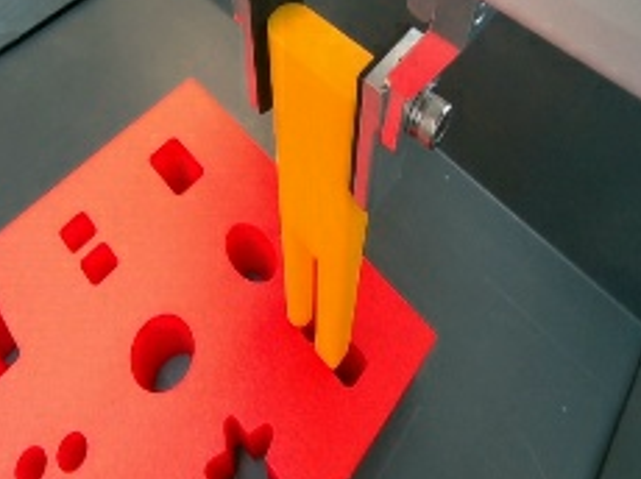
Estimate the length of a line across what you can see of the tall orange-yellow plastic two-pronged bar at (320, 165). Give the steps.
Actual span ~ 12.8 cm
Opposite edges: (320, 18), (320, 355)
Span in the image = 355 - 18 = 337 px
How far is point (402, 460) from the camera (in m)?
0.266
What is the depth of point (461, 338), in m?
0.301
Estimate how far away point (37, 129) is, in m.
0.368
